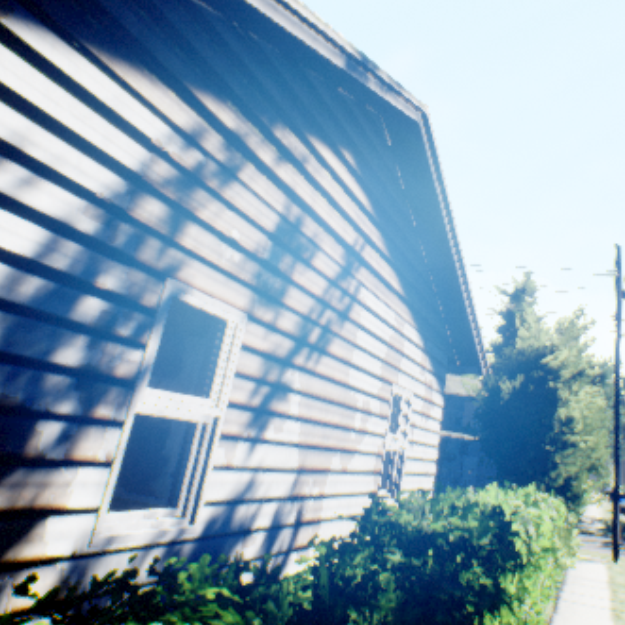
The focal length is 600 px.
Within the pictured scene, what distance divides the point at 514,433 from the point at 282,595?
1333cm

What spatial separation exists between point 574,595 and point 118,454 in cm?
1436

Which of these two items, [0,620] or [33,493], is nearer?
[0,620]

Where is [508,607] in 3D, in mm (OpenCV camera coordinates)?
(1456, 2093, 4573)

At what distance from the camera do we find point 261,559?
5728 millimetres

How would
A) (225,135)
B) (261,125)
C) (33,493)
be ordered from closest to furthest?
1. (33,493)
2. (225,135)
3. (261,125)

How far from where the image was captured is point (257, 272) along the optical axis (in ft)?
17.0

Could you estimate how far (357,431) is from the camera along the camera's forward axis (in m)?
7.53

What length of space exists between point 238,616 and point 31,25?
2.99 meters

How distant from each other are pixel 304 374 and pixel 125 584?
3.35 metres

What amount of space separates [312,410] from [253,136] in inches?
112

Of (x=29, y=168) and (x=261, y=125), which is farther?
(x=261, y=125)

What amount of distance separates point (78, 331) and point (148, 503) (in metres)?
10.3

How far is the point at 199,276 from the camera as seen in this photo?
177 inches

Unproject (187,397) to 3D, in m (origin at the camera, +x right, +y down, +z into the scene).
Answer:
(-2.42, 1.61, 13.43)

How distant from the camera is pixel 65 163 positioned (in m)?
3.38

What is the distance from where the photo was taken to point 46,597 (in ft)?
9.14

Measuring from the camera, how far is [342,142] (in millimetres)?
6442

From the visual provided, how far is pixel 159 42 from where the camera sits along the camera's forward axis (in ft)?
12.7

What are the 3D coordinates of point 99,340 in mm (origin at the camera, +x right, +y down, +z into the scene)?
(-1176, 121, 3769)

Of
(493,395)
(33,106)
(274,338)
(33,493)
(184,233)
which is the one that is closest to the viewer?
(33,106)

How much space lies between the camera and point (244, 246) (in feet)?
16.3

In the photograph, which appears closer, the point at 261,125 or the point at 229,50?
the point at 229,50
